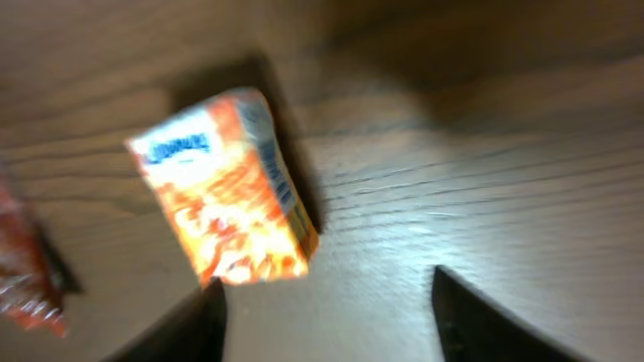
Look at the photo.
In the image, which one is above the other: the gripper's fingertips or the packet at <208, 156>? the packet at <208, 156>
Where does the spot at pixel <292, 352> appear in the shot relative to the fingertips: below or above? below
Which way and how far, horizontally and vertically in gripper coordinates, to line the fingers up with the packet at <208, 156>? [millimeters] left: 38; up: 32
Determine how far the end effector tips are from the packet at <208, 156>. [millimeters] 59
